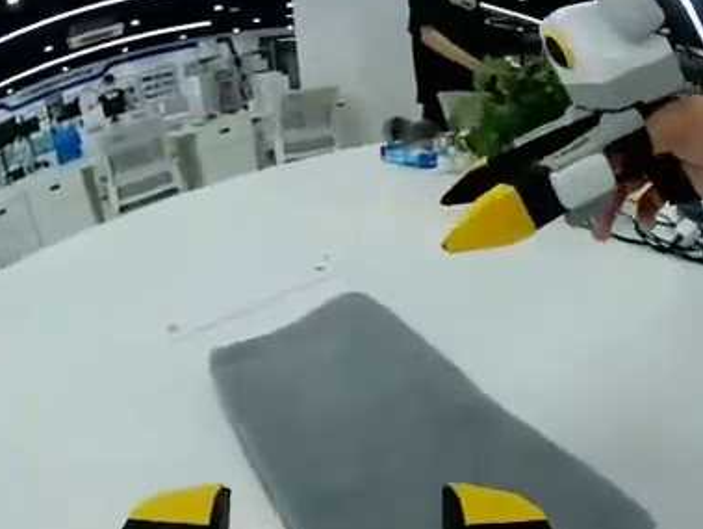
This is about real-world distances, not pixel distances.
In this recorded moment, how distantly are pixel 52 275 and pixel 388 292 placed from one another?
24.90 inches

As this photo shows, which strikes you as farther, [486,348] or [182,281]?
[182,281]

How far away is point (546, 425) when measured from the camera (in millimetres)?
269

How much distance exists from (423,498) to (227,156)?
8.775 ft

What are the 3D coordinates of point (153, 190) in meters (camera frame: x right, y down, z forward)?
(-1.282, -0.512, 2.307)

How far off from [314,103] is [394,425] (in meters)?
2.811

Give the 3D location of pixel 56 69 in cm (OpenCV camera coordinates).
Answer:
(-461.6, -328.8, 436.1)

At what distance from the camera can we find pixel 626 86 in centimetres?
15.4

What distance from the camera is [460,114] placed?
0.794 m

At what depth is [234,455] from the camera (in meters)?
0.267

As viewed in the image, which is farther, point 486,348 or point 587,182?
point 486,348

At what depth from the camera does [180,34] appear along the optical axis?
17.078 ft

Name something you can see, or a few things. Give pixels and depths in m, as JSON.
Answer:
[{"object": "white table", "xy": [51, 398], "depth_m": 0.320}, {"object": "grey towel", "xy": [412, 479], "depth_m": 0.241}]

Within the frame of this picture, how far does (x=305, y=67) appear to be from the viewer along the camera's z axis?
11.840 feet

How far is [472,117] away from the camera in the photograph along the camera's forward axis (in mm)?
768

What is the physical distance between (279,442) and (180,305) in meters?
0.262

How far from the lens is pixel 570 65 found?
177 millimetres

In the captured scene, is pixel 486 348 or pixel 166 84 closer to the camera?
pixel 486 348
